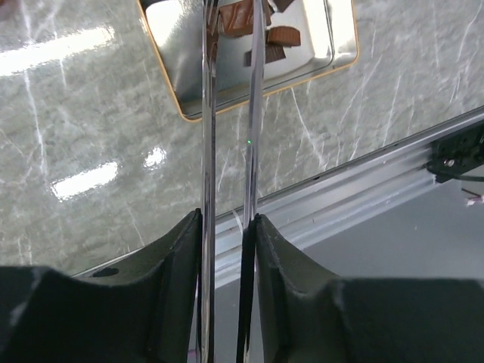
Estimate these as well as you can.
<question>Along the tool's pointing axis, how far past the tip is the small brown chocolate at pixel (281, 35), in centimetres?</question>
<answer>22.2 centimetres</answer>
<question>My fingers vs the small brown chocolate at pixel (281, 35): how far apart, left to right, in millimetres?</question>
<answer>right by 44 millimetres</answer>
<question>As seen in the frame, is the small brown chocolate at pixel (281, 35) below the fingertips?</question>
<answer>no</answer>
